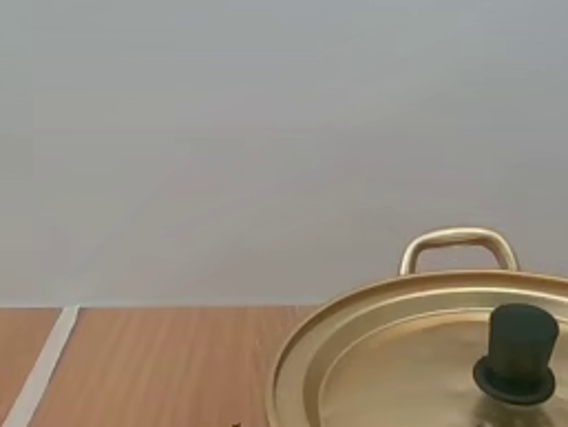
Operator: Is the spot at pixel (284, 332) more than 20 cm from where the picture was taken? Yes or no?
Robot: yes
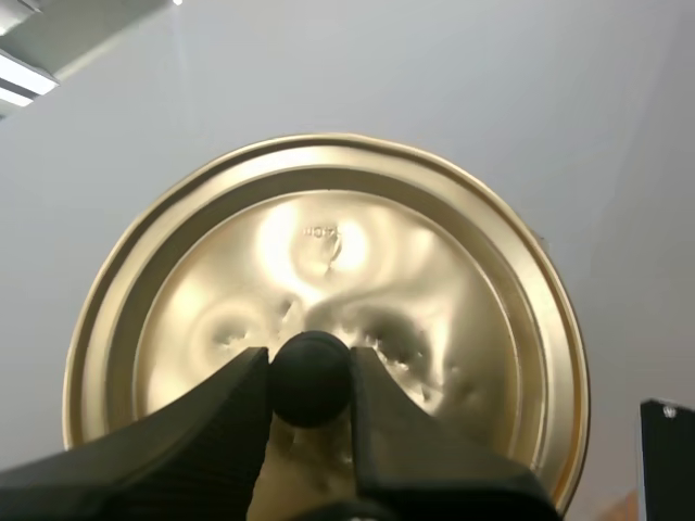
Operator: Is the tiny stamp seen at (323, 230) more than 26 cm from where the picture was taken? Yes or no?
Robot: no
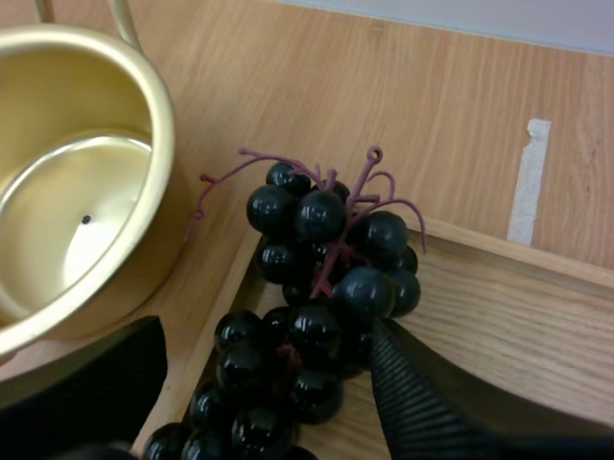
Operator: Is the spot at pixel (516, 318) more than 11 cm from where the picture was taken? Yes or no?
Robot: yes
